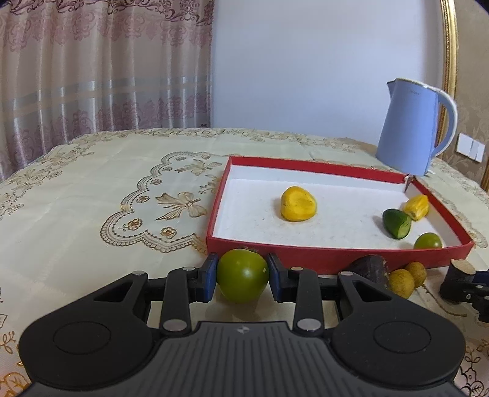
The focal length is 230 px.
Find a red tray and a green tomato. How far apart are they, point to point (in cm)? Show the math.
Red tray: at (306, 260), depth ≈ 17.1 cm
Green tomato: at (242, 279), depth ≈ 12.2 cm
Offset across the image ≈ 5.0 cm
Depth offset = 17.1 - 12.2 = 4.9 cm
Straight-line distance = √(offset across the image² + depth offset²) = √(5.0² + 4.9²) = 7.0 cm
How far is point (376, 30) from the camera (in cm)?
72.1
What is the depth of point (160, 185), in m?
0.314
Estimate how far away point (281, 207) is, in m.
0.248
